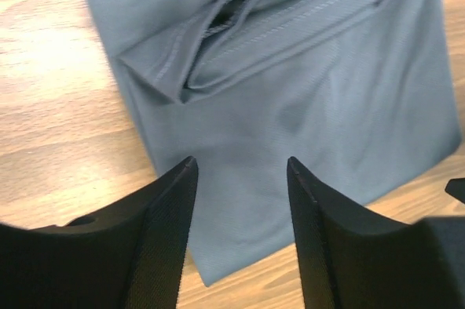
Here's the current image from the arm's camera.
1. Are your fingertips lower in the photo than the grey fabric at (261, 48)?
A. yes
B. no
A
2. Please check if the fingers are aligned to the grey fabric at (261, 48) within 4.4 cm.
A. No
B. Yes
B
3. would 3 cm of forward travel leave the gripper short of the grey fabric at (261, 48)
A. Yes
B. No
A
